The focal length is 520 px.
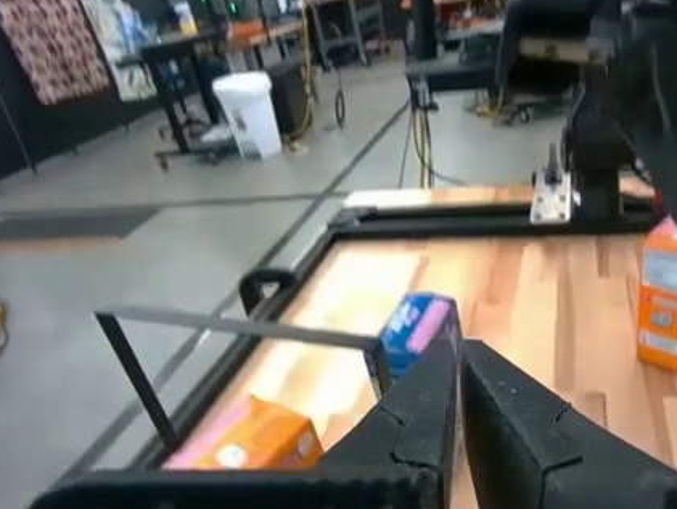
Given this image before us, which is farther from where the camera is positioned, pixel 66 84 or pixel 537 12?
pixel 66 84

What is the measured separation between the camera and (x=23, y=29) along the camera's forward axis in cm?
498.5

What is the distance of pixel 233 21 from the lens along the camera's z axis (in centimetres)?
492.8

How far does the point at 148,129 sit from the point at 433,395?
6.284 m

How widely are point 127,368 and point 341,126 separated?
4.503m

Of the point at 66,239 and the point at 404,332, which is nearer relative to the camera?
the point at 404,332

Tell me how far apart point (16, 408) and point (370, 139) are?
2958 millimetres

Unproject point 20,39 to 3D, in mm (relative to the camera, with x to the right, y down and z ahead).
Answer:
(-2738, -1866, 4983)

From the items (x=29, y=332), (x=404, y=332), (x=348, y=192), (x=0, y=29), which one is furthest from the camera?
(x=0, y=29)

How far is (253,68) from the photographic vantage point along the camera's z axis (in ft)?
16.676

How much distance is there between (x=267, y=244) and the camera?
2.929 meters

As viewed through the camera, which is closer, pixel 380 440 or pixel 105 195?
pixel 380 440

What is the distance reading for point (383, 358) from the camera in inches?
10.12

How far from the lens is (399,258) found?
0.691 m

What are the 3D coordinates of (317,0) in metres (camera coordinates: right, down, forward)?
(-0.194, -2.607, 5.501)

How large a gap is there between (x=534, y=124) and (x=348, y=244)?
346.3 cm

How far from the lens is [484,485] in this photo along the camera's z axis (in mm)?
79

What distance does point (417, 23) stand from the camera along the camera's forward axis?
1.097 metres

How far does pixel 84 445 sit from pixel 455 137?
3046 millimetres

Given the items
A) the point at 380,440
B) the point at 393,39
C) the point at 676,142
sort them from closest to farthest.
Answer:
the point at 380,440
the point at 676,142
the point at 393,39

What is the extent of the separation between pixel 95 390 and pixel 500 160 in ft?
8.366

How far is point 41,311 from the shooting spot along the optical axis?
2.786m

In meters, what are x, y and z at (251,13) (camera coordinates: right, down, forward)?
(-0.791, -2.256, 5.097)
